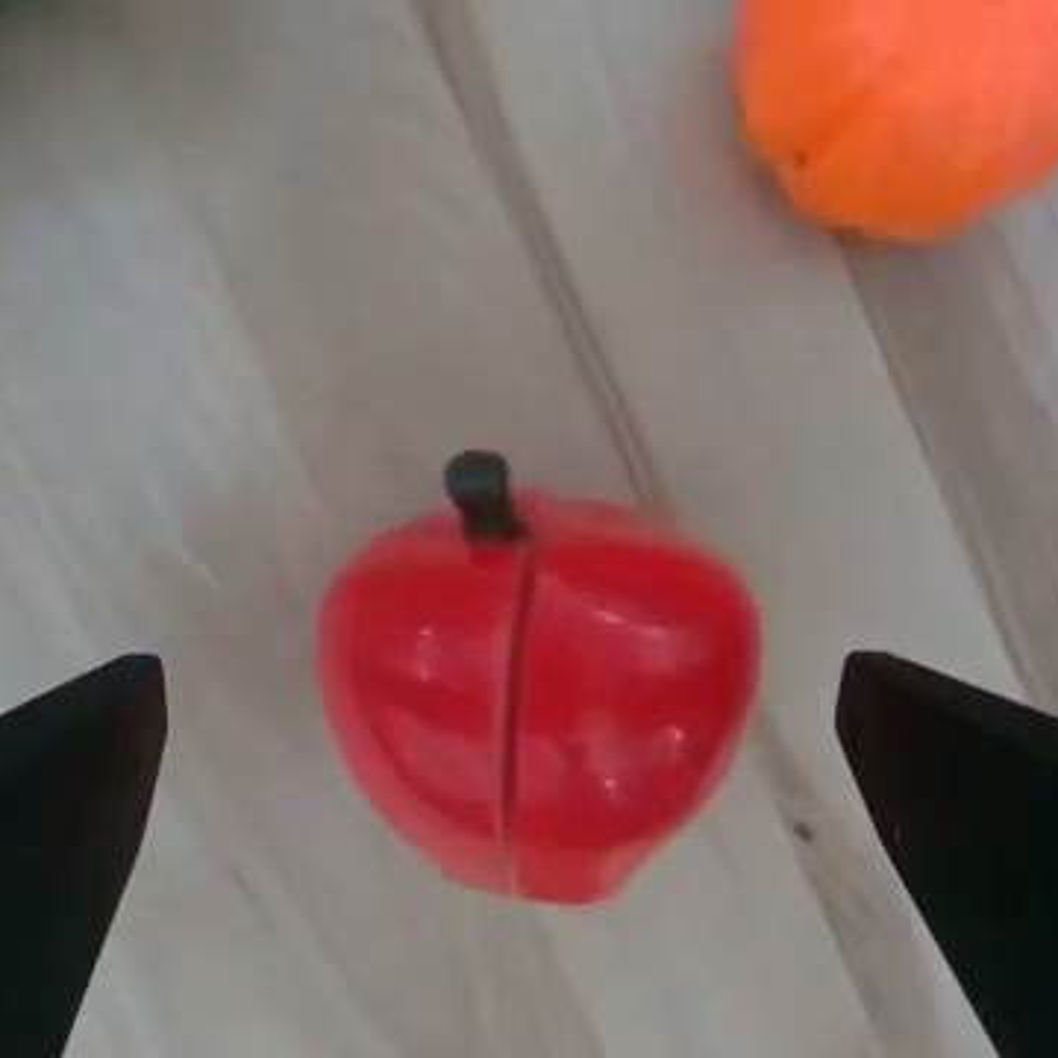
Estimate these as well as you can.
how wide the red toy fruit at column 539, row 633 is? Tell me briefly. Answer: To grasp the red toy fruit at column 539, row 633, the gripper must open about 5.4cm.
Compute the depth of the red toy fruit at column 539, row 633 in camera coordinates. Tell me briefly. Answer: The camera sees the red toy fruit at column 539, row 633 at a depth of 11.3cm.
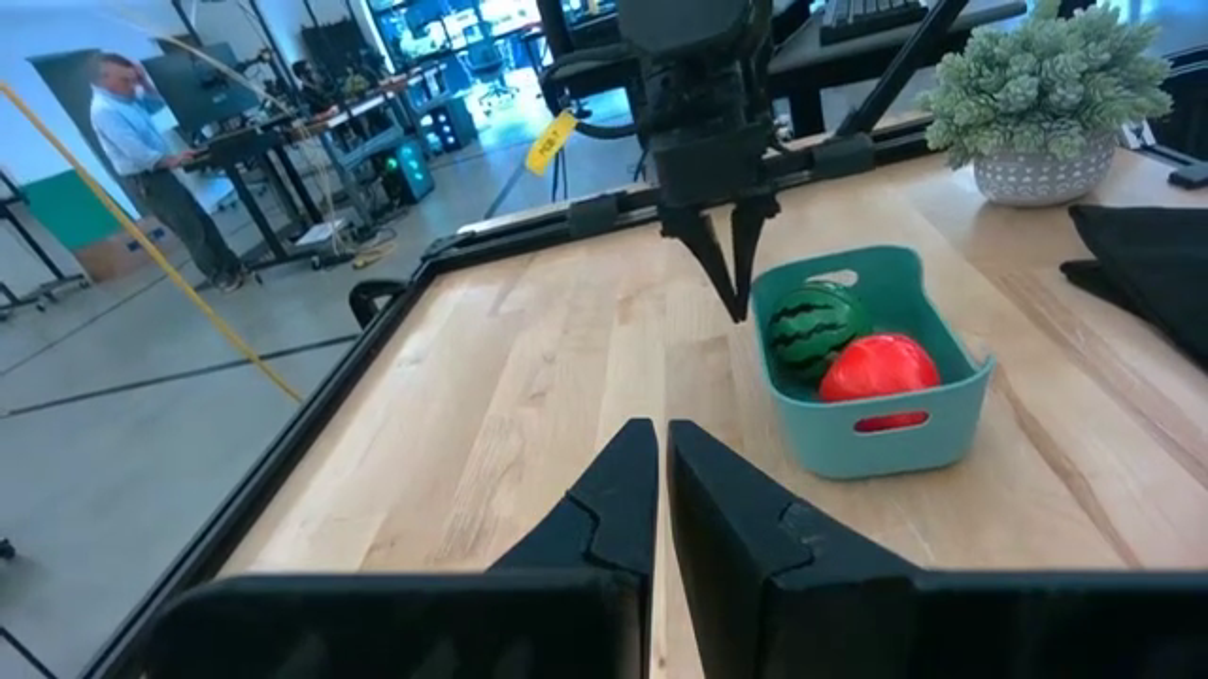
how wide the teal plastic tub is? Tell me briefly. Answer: To grasp the teal plastic tub, the gripper must open about 10.8cm.
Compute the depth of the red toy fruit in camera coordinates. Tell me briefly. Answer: The camera sees the red toy fruit at a depth of 30.2cm.
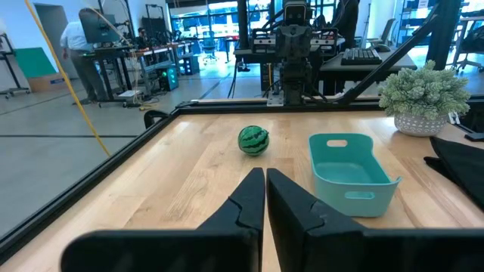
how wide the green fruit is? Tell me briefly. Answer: To grasp the green fruit, the gripper must open about 5.8cm.
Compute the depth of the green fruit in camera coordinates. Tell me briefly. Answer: The camera sees the green fruit at a depth of 46.4cm.
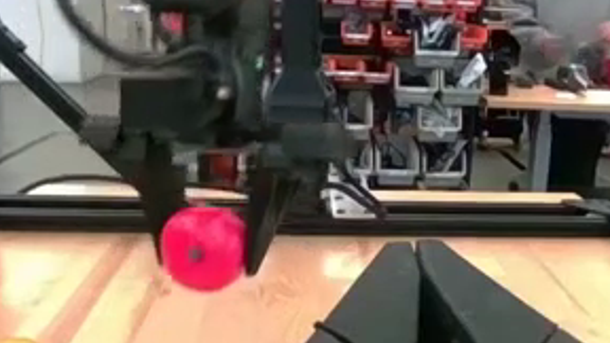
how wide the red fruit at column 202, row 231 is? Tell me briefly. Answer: To grasp the red fruit at column 202, row 231, the gripper must open about 5.4cm.
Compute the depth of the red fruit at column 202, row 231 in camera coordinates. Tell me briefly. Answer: The camera sees the red fruit at column 202, row 231 at a depth of 43.5cm.
